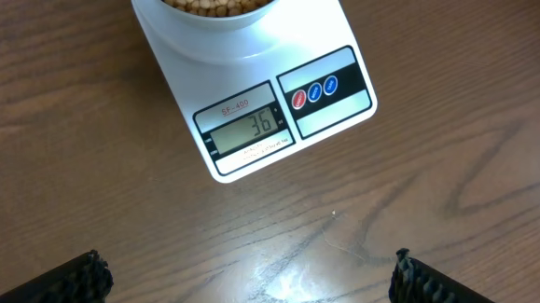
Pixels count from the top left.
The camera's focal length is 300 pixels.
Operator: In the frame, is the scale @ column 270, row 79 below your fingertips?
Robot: No.
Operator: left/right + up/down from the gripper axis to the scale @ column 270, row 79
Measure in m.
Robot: You'd move 0.014 m to the right and 0.030 m up.
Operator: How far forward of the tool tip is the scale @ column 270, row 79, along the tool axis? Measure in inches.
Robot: 6.9 in ahead.
